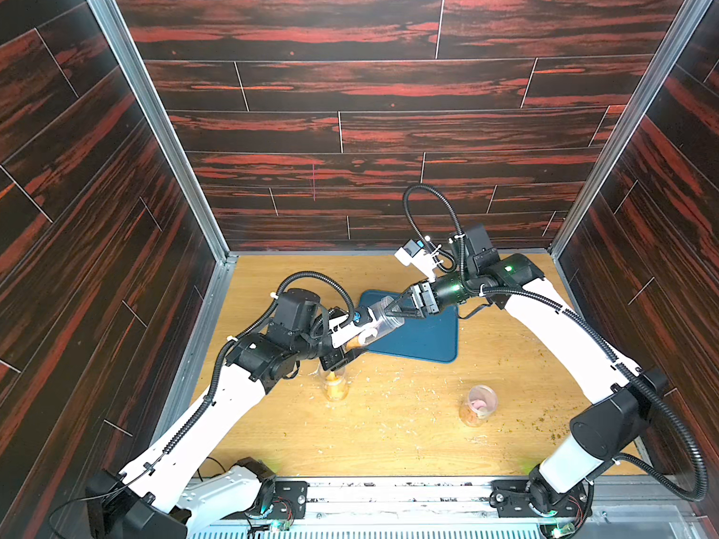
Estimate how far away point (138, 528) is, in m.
0.366
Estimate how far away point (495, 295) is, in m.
0.542
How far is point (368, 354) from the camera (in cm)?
96.9
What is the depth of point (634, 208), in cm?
88.0
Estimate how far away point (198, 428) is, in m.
0.437
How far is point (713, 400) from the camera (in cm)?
68.1
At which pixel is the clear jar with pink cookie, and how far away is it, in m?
(480, 405), 0.837 m
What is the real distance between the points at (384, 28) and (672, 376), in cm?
98.5
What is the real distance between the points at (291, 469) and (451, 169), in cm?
87.5
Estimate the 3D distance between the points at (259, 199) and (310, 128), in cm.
30.1
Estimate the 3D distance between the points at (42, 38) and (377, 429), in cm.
99.4
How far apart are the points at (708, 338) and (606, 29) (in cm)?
67.2
